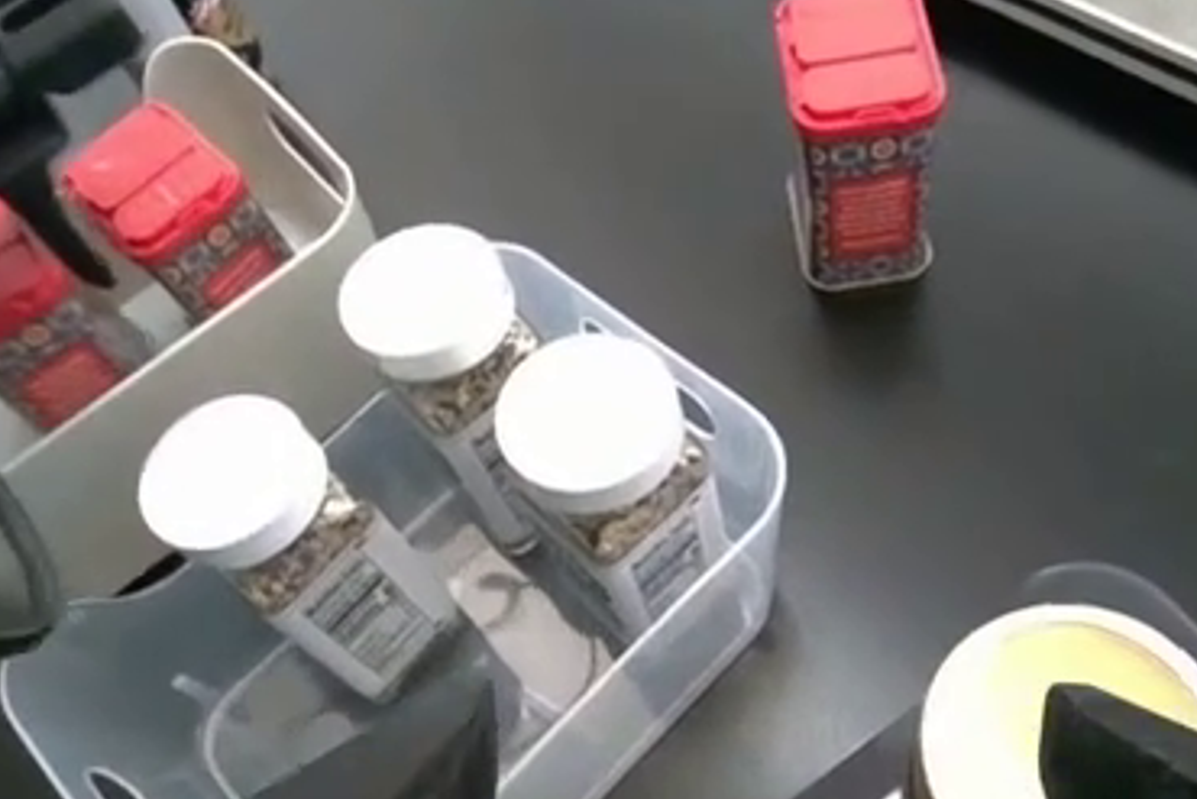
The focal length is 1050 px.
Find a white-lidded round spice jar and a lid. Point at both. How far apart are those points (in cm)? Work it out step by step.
White-lidded round spice jar: at (250, 506), depth ≈ 25.6 cm
Lid: at (428, 305), depth ≈ 27.5 cm
Difference in the image plane ≈ 6.6 cm
Depth difference = 27.5 − 25.6 = 1.9 cm
Total distance = √(difference in the image plane² + depth difference²) = √(6.6² + 1.9²) = 6.9 cm
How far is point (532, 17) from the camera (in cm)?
49.4
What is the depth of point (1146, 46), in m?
0.399
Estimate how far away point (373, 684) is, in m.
0.327
